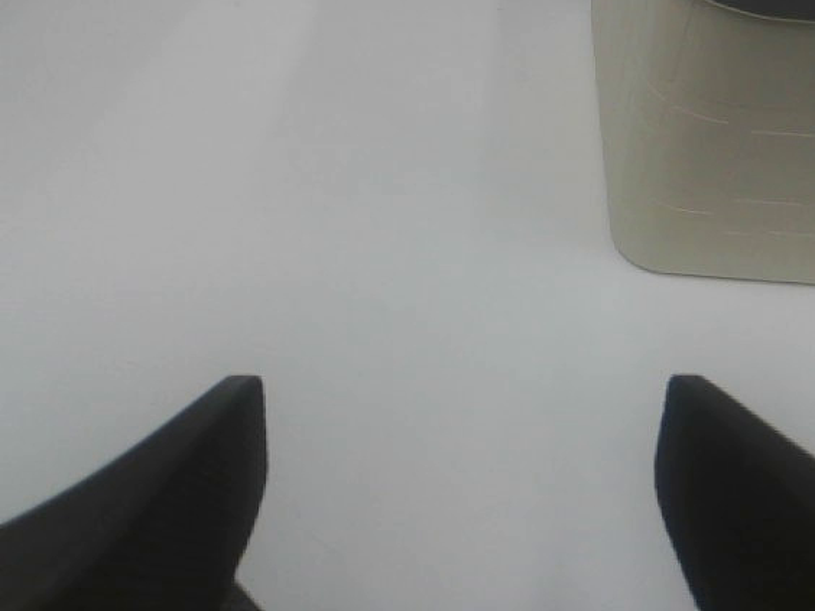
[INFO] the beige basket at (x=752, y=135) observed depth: 336 millimetres
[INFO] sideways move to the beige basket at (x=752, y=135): right: 138 millimetres
